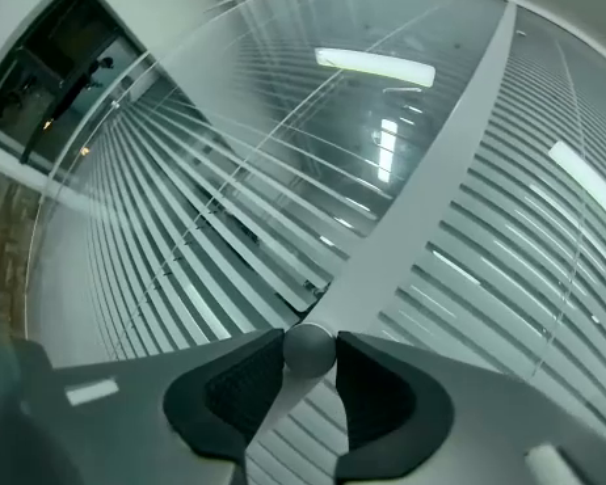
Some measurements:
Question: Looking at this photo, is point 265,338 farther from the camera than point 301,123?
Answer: No

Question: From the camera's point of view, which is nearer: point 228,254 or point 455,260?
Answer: Point 455,260

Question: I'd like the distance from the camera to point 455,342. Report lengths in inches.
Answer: 4.4 in

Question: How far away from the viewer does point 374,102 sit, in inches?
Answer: 7.8 in

